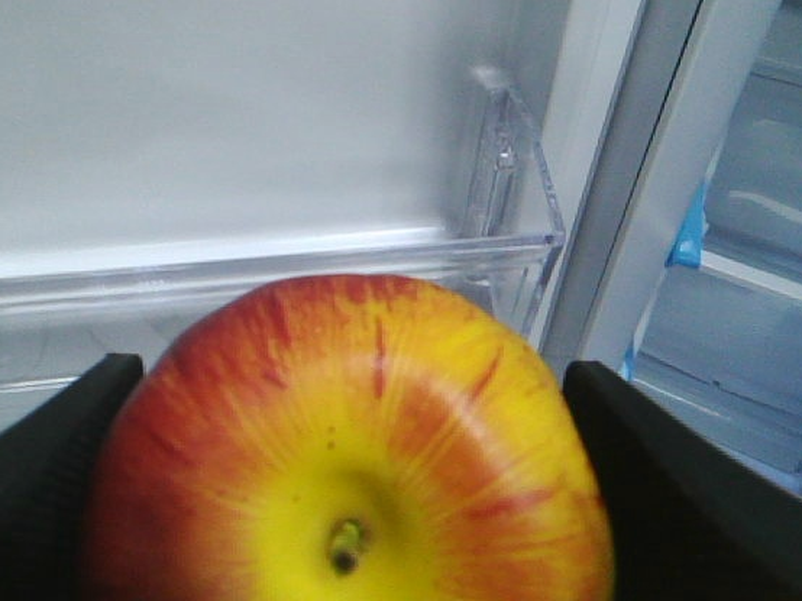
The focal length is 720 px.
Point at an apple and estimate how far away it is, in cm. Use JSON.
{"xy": [345, 438], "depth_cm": 8.4}
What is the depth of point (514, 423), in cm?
8.7
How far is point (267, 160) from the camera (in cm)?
29.8
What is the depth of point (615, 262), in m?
0.392
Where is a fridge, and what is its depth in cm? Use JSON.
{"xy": [167, 109], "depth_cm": 28.0}
